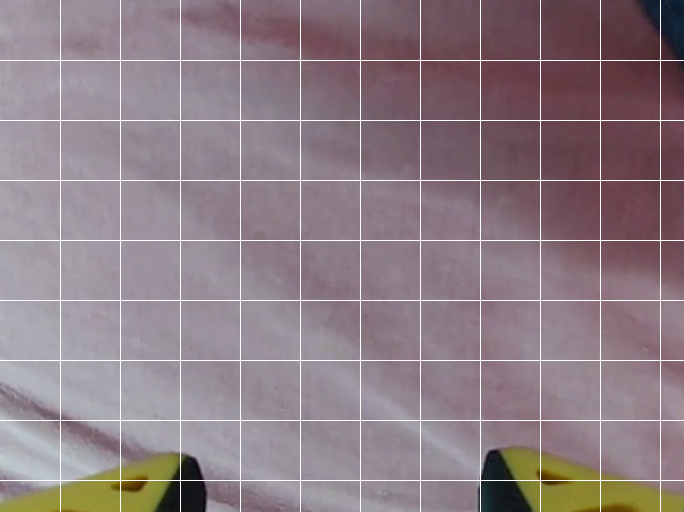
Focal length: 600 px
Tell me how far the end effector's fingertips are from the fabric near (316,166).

3.0 in

